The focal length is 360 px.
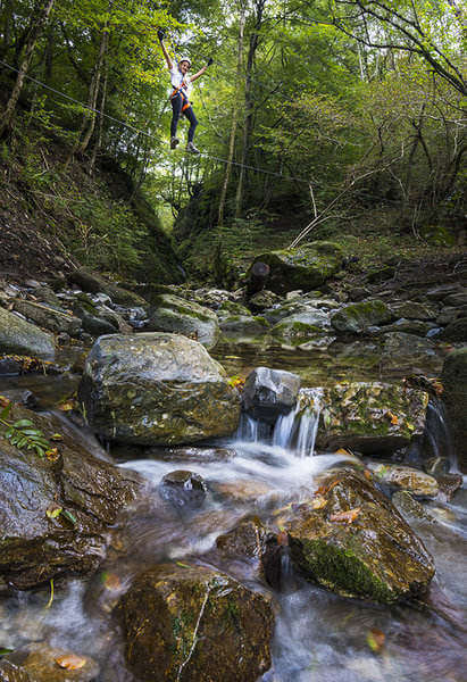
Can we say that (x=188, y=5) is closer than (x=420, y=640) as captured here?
No

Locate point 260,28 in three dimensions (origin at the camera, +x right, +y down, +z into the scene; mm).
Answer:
(1280, -14638, 17094)

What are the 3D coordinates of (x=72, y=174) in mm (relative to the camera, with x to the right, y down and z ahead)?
(-5697, -5877, 12859)

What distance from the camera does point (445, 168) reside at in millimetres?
13195

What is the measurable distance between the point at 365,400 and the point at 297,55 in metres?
19.1

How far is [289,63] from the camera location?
17.5 meters

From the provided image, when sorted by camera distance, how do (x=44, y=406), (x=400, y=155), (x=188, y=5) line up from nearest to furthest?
(x=44, y=406) → (x=400, y=155) → (x=188, y=5)

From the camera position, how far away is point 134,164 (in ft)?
60.5

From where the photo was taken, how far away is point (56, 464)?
226 centimetres

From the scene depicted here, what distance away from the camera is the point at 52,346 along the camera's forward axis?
4.86m

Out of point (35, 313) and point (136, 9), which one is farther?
point (136, 9)

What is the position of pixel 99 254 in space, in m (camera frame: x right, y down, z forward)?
(-4.20, -2.73, 11.42)

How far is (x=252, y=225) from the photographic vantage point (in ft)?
55.5

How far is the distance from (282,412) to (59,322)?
13.8 feet

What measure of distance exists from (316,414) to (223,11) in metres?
21.3

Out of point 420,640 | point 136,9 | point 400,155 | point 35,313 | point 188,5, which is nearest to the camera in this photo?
point 420,640

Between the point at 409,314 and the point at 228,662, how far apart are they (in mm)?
8097

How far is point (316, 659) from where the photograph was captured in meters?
1.82

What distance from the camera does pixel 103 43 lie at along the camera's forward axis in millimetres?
11680

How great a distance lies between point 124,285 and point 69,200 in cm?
313

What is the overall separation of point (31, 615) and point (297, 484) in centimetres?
197

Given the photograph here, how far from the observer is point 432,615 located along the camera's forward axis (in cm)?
200

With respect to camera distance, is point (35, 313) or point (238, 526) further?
point (35, 313)
